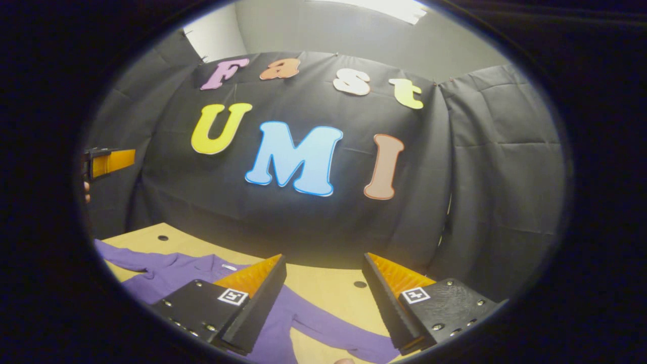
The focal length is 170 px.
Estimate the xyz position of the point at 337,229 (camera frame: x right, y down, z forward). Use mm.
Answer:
(53, 191, 613)

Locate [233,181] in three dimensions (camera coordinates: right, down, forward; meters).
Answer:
(-0.362, -0.022, 0.574)

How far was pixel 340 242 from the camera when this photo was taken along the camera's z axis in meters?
0.618

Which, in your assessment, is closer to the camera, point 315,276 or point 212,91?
point 315,276

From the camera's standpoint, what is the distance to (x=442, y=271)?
1.573 ft

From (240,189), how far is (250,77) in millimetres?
700

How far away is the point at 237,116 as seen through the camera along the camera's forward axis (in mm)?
599

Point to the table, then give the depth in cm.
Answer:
(323, 288), 43.9 cm

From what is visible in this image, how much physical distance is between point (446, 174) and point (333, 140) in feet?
1.742

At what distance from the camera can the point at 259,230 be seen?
0.575 m

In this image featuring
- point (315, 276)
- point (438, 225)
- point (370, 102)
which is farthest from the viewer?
point (370, 102)

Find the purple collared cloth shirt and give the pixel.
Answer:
(172, 270)

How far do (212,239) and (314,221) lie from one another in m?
0.467

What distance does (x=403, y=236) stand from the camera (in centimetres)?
62.6

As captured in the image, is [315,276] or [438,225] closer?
[315,276]

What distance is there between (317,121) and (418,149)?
47.3 centimetres

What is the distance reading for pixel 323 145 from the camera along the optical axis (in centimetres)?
59.3

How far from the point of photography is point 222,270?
0.388 m

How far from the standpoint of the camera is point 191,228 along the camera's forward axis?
536 millimetres
